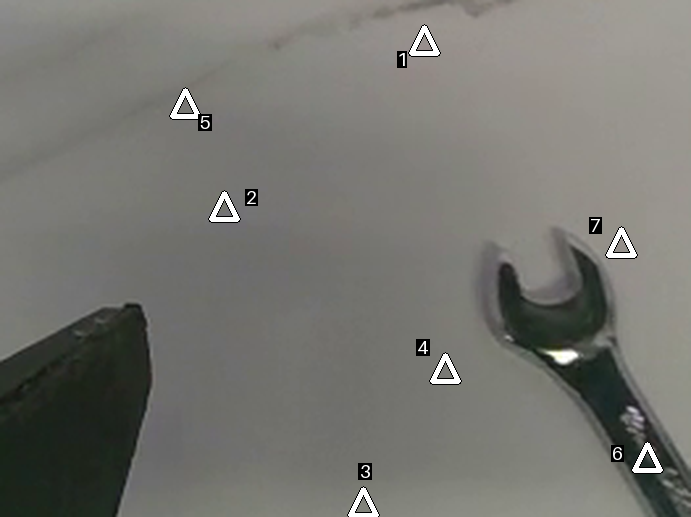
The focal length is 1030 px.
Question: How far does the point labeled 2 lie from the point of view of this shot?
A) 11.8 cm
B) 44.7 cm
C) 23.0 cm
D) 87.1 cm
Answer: C) 23.0 cm

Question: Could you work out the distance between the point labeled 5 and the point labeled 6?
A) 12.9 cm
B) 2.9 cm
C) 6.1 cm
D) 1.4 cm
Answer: A) 12.9 cm

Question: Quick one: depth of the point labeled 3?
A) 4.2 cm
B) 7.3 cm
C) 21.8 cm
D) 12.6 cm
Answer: C) 21.8 cm

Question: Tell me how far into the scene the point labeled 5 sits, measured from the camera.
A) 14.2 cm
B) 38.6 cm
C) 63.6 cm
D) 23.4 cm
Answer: D) 23.4 cm

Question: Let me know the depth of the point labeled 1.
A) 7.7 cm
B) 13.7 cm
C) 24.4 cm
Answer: C) 24.4 cm

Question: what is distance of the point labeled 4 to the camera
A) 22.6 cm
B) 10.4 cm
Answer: A) 22.6 cm

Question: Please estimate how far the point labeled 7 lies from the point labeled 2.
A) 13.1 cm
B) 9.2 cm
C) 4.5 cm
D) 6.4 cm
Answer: B) 9.2 cm

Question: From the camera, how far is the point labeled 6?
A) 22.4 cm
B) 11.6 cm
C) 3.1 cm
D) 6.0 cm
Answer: A) 22.4 cm

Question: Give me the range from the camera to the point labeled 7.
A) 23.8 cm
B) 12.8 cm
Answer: A) 23.8 cm

